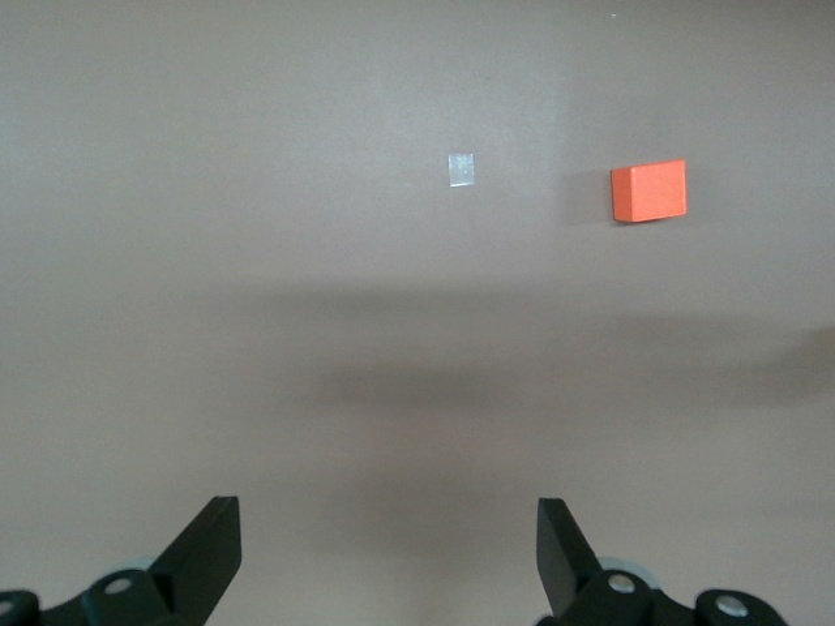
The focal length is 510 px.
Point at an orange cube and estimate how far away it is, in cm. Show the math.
Pixel: (649, 191)
Edges: (645, 165), (653, 220)
Span in the image = sqrt((653 - 645)^2 + (220 - 165)^2) = 56 px
Actual span: about 5.0 cm
Depth = focal length * actual span / span in the image = 510 * 5.0 / 56 = 45.5 cm
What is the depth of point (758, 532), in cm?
58.1
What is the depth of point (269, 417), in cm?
55.0
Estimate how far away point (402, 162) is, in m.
0.493
